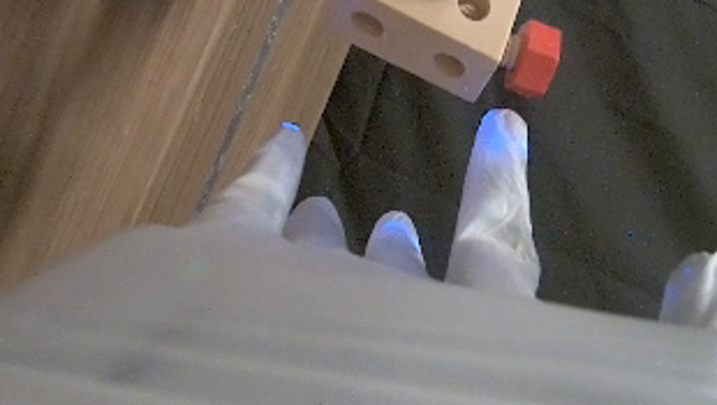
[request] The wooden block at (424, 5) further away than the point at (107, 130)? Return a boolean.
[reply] False
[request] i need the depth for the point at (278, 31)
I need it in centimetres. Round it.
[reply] 44 centimetres
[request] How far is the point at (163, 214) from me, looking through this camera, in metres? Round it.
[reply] 0.40 metres
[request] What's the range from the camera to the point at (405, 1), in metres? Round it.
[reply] 0.16 metres
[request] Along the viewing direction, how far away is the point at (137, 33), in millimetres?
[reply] 284 millimetres
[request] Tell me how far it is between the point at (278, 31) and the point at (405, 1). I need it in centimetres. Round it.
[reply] 30 centimetres
